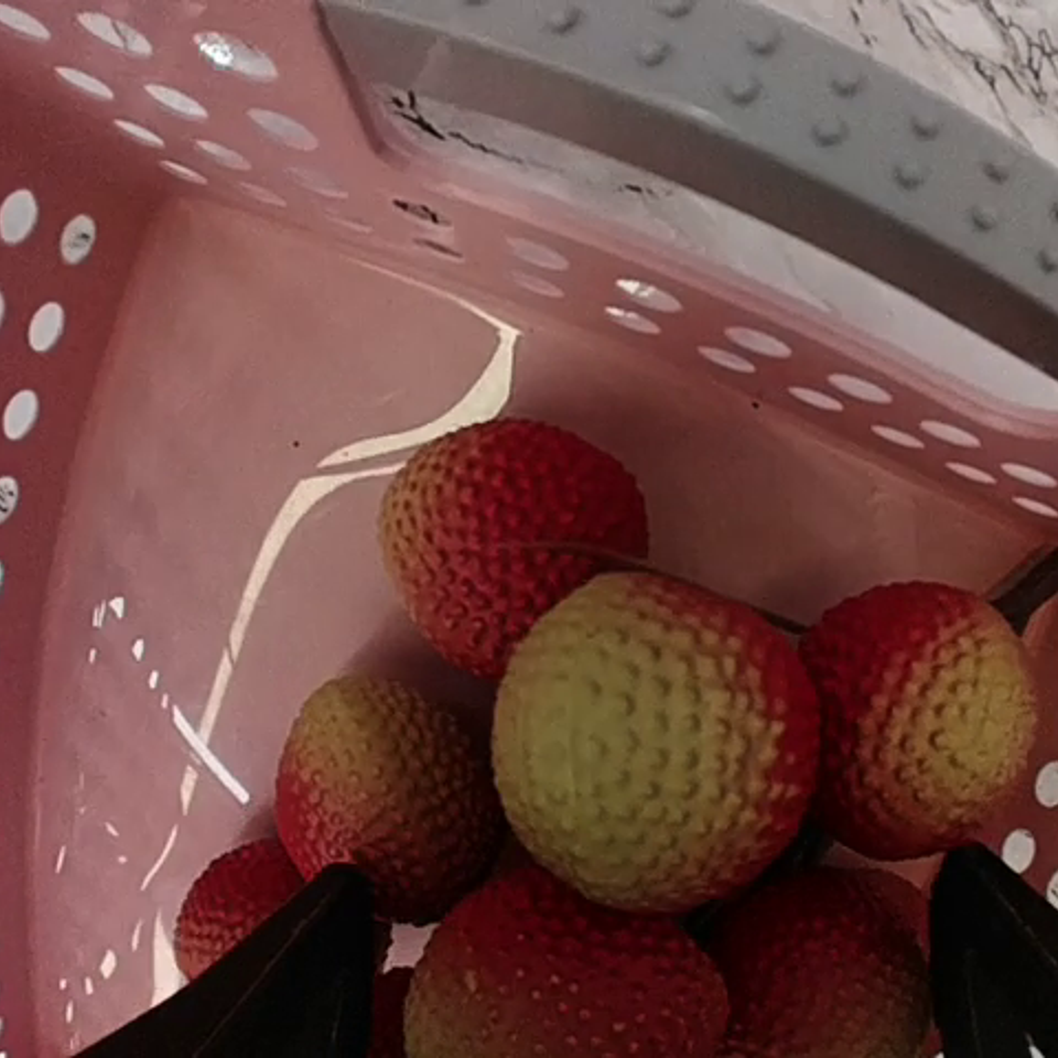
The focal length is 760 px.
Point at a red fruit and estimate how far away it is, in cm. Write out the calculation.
Location: (508, 483)
Endpoints: (408, 605), (596, 448)
Apparent size = sqrt((596 - 408)^2 + (605 - 448)^2) = 245 px
Actual size ≈ 3.3 cm
Distance from the camera = focal length * actual size / apparent size = 760 * 3.3 / 245 = 10.2 cm
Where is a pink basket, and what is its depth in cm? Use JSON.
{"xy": [243, 281], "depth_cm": 11.5}
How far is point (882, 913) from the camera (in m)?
0.088
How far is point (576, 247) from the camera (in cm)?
8.0
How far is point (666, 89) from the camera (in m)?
0.045
